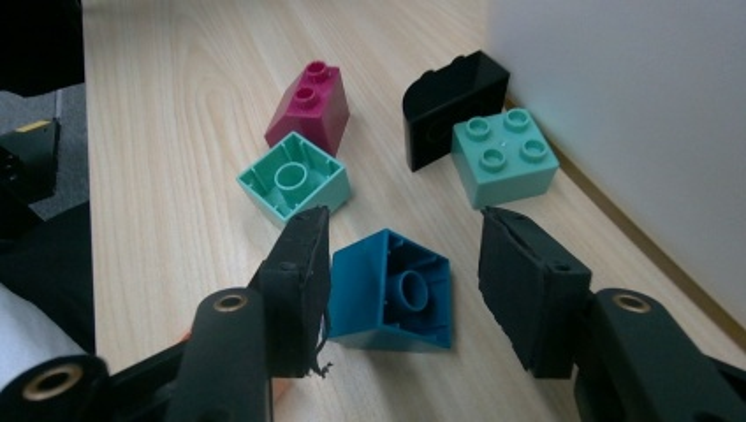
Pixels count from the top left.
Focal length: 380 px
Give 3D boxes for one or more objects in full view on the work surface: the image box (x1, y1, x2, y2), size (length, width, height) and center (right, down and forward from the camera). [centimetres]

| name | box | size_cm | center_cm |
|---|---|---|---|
| blue toy block | [329, 230, 452, 352] | [4.1, 3.2, 3.0] | [0.5, 2.8, 12.7] |
| blue toy block | [452, 109, 560, 209] | [3.4, 3.2, 2.3] | [5.1, -2.1, 15.5] |
| black toy block | [403, 51, 510, 172] | [4.7, 2.2, 3.1] | [3.1, -4.1, 16.5] |

